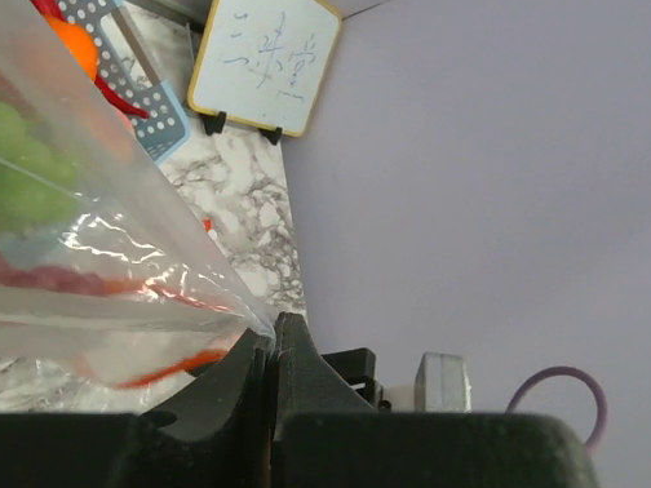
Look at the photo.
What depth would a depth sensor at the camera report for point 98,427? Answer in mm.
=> Around 32 millimetres
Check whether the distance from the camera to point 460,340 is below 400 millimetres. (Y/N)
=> N
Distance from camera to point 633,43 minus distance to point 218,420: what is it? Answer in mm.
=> Around 612 millimetres
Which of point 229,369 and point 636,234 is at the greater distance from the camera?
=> Point 636,234
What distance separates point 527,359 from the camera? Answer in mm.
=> Around 757 millimetres
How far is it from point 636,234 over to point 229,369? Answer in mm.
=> Around 731 millimetres
